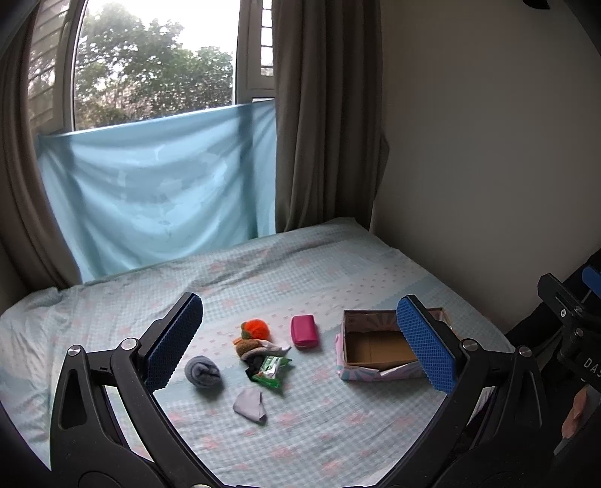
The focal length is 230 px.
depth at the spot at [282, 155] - 40 inches
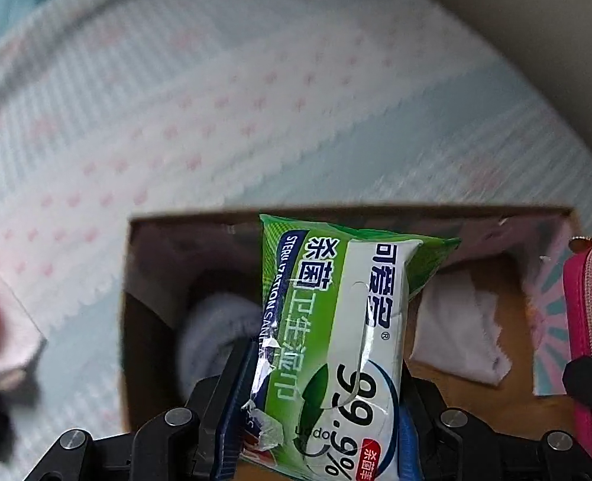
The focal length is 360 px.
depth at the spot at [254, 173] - 13 inches
